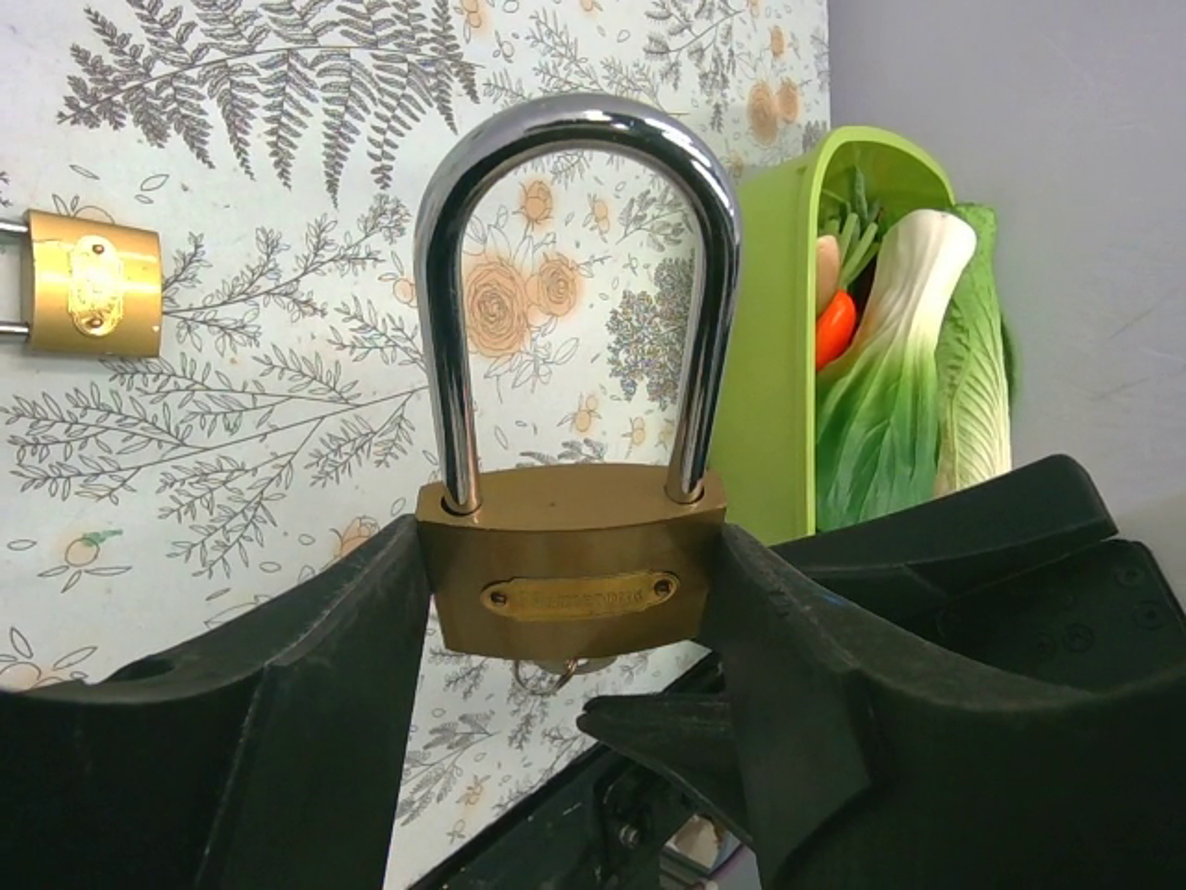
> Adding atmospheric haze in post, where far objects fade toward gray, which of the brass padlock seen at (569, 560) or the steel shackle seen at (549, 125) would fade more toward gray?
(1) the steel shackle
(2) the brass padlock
2
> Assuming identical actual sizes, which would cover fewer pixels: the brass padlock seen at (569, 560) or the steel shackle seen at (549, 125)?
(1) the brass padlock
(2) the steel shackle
1
